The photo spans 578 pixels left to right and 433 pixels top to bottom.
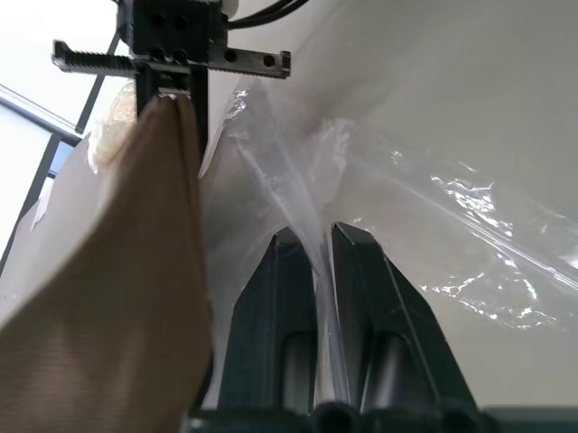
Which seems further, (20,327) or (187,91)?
(187,91)

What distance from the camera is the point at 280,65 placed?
0.17 metres

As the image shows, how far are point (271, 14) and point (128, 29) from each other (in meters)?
0.13

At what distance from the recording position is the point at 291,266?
7.3cm

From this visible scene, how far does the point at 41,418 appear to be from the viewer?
3.76 inches

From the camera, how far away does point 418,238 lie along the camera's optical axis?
0.12 m

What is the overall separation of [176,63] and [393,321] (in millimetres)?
149

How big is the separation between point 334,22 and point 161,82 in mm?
112

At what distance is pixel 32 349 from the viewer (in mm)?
100

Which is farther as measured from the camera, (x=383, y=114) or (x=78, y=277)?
(x=383, y=114)

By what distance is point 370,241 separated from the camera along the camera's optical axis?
0.08m

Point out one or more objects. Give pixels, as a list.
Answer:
- single clear plastic bag (433, 207)

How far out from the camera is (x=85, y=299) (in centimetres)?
11.0

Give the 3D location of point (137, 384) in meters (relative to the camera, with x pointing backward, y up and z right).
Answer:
(-0.105, -0.049, -0.045)

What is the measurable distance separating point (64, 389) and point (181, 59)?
0.14m

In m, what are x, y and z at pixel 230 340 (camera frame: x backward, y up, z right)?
(-0.061, -0.021, -0.010)

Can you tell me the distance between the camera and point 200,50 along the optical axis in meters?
0.16
